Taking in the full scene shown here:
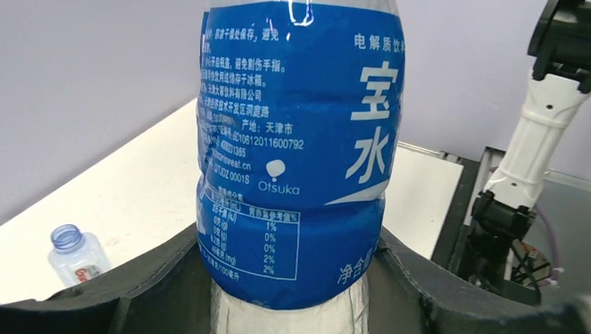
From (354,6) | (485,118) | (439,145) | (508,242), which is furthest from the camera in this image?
(439,145)

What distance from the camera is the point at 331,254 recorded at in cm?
9.0

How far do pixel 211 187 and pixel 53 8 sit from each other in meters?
0.76

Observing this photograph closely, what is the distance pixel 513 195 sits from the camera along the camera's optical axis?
507 millimetres

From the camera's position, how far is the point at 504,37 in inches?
28.02

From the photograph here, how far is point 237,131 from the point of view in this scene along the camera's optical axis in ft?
0.28

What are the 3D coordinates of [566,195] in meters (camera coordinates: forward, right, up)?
(0.745, 0.538, -0.056)

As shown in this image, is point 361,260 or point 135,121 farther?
point 135,121

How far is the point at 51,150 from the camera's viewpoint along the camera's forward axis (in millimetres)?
753

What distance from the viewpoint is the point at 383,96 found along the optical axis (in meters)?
0.09

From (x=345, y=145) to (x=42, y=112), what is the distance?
0.80m

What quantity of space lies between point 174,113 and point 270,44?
3.200 feet

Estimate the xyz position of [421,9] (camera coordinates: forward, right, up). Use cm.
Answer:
(76.2, 25.0, 31.0)

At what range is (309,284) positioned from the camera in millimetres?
91

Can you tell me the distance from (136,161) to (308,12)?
84.5 cm

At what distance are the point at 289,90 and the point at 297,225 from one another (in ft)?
0.10

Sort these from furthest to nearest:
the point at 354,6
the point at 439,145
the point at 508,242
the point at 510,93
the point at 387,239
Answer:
the point at 439,145 > the point at 510,93 > the point at 508,242 > the point at 387,239 > the point at 354,6

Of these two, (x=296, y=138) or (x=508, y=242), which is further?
(x=508, y=242)

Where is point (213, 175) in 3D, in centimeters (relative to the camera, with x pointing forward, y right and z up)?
(9.4, -2.0, -0.2)

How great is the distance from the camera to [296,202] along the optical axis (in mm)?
85

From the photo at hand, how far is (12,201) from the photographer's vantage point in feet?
2.35

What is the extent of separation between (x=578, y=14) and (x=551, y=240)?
42.9cm

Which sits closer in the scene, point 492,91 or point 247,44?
point 247,44
